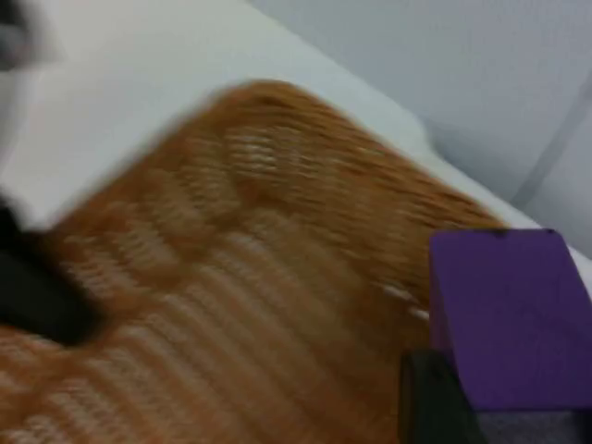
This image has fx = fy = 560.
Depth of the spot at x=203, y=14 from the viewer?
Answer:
27.5 inches
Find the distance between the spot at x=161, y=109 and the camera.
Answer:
24.3 inches
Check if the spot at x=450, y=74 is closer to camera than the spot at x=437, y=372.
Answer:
no
